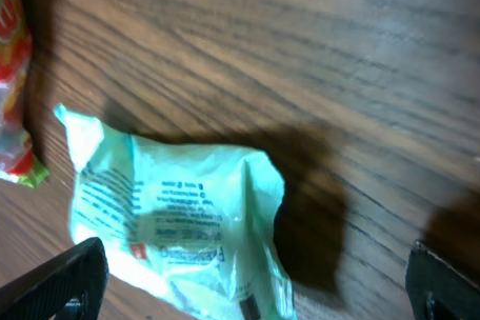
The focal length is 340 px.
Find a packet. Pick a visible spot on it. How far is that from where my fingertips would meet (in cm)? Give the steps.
Where the fingertips would meet: at (254, 257), depth: about 9.5 cm
Packet: at (177, 203), depth: about 11.3 cm
Ahead = object depth - fingertip depth = 11.3 - 9.5 = 1.8 cm
Right of the fingertips: about -2.5 cm
Down from the fingertips: about -1.1 cm
Distance = sqrt(ahead^2 + right^2 + down^2) = sqrt(1.8^2 + (-2.5)^2 + (-1.1)^2) = 3.3 cm
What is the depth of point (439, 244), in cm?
9.8
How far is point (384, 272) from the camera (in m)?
0.11
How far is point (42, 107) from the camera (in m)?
0.20
